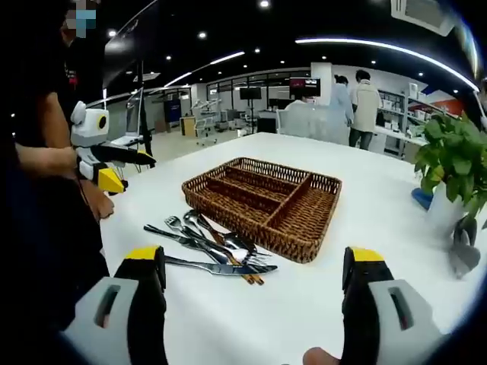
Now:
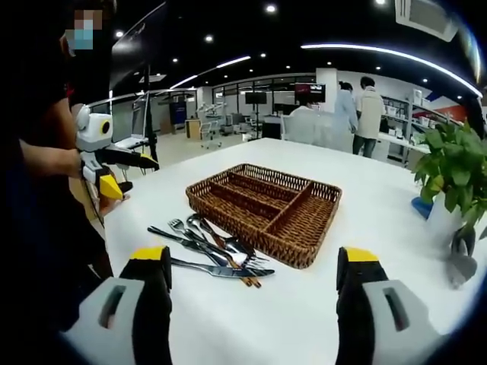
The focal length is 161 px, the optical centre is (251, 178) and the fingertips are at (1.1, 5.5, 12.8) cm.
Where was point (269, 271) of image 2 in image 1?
[271, 267]
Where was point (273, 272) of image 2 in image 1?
[276, 268]
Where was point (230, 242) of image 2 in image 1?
[229, 238]
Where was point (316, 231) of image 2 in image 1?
[317, 224]
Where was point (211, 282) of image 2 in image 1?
[211, 280]
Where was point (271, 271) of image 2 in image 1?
[273, 266]
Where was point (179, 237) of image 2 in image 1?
[176, 235]
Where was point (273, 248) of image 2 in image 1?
[275, 242]
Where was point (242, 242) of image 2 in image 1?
[242, 238]
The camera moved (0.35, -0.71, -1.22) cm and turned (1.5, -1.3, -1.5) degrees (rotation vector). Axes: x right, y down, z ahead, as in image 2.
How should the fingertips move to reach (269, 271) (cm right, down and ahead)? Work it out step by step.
In image 1: (271, 267)
Lens distortion: too large to triangulate
Depth ≈ 23.9 cm
Right of the camera ≈ 3.0 cm
Down from the camera ≈ 15.9 cm
Offset = (right, down, depth) − fingertips = (3.0, 15.9, 23.9) − (1.1, 5.5, 12.8) = (1.9, 10.4, 11.1) cm
Would closing now pinch that exact spot? no
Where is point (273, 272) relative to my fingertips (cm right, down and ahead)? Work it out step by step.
In image 1: (276, 268)
Lens distortion: too large to triangulate
Depth ≈ 23.7 cm
Right of the camera ≈ 3.8 cm
Down from the camera ≈ 16.0 cm
Offset = (right, down, depth) − fingertips = (3.8, 16.0, 23.7) − (1.1, 5.5, 12.8) = (2.7, 10.5, 10.9) cm
Would closing now pinch that exact spot? no
